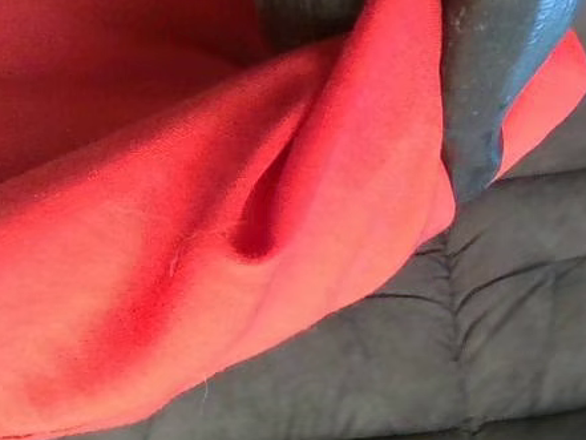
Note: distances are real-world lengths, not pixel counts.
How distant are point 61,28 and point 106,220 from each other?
4.2cm

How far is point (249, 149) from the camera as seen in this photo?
0.060m

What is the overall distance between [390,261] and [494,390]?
0.716 metres

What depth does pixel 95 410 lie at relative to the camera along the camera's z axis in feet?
0.247

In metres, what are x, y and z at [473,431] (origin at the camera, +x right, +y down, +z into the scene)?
(0.246, 0.287, 0.700)

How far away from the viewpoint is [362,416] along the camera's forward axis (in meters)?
0.706

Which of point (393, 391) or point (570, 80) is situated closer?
point (570, 80)

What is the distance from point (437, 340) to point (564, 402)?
183mm

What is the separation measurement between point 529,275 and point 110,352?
0.727 meters

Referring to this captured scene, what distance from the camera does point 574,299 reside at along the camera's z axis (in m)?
0.680

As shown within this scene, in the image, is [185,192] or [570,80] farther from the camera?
[570,80]

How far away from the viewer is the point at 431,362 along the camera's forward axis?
0.714 meters

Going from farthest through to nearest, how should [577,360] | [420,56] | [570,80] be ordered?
[577,360]
[570,80]
[420,56]

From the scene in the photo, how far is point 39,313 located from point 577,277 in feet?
2.461

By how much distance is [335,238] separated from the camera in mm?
62

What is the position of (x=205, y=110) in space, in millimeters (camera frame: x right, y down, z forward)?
(-10, -13, 62)

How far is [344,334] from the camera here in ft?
2.364

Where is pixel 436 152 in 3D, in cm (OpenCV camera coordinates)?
(1.8, -0.8, 6.4)

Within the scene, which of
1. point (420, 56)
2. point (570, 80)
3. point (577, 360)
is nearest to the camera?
point (420, 56)

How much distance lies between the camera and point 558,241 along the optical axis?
0.697 meters

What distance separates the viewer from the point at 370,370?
0.712 meters

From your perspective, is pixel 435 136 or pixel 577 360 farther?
pixel 577 360
